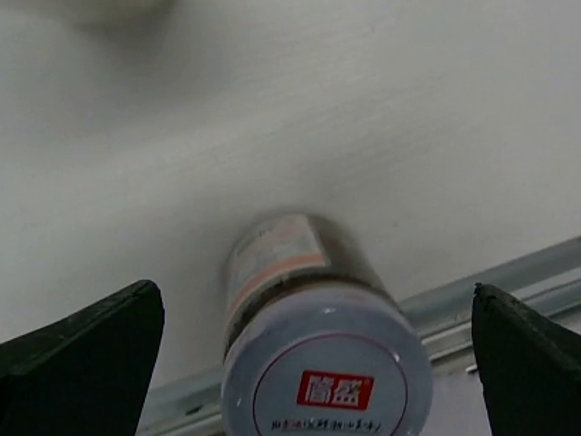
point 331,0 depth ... 21 centimeters
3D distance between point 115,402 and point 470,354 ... 19 centimeters
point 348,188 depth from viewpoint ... 23 centimeters
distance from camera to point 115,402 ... 12 centimeters
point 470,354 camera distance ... 26 centimeters
